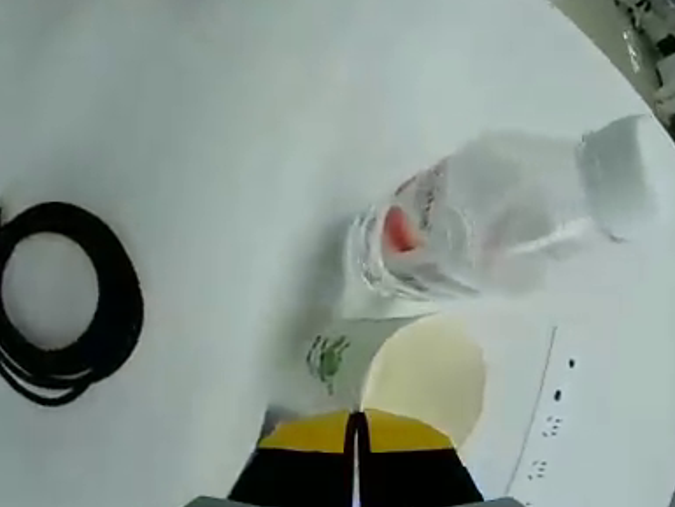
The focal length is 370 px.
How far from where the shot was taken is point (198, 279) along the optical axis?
0.632 feet

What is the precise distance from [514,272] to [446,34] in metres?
0.272

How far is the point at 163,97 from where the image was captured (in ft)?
0.648

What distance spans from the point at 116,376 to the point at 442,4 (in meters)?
0.401

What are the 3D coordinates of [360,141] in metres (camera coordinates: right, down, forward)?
(0.015, -0.074, 0.238)

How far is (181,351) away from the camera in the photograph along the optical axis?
0.184 meters

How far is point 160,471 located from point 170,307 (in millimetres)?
97

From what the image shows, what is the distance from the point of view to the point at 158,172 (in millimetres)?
192

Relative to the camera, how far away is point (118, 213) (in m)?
0.181

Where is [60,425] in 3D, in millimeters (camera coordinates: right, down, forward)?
(-159, 99, 151)

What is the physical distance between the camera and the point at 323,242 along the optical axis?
0.219 m

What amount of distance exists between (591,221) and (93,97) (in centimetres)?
25.9

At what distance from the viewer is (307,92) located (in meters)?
0.230

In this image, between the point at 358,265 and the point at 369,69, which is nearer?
the point at 358,265

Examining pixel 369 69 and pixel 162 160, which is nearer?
pixel 162 160

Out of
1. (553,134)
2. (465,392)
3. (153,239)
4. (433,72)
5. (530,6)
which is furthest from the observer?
(530,6)

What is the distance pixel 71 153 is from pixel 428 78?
10.37 inches

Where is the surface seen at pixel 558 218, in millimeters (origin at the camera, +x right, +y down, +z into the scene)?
(61, -9, 90)

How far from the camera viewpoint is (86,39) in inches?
7.11

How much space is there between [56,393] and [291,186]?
0.189 meters

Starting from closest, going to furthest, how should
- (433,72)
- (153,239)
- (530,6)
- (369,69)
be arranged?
(153,239) → (369,69) → (433,72) → (530,6)

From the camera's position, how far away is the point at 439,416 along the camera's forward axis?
131 millimetres

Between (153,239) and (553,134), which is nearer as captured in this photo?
(153,239)
